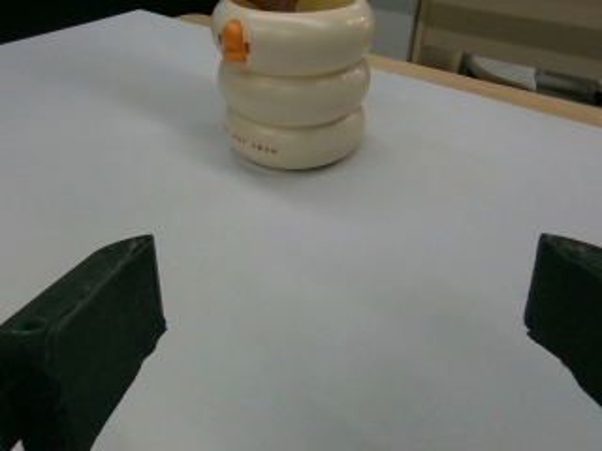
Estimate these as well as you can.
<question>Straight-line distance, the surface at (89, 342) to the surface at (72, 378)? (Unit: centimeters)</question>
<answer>0.6 centimeters.</answer>
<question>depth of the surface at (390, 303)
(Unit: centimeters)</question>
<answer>19.7 centimeters.</answer>
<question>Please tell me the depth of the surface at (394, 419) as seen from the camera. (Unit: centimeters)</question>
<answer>15.5 centimeters.</answer>
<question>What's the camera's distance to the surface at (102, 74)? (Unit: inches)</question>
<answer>16.4 inches.</answer>
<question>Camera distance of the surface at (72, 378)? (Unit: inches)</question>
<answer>2.5 inches.</answer>
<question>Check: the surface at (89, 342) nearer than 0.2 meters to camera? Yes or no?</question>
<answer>Yes.</answer>
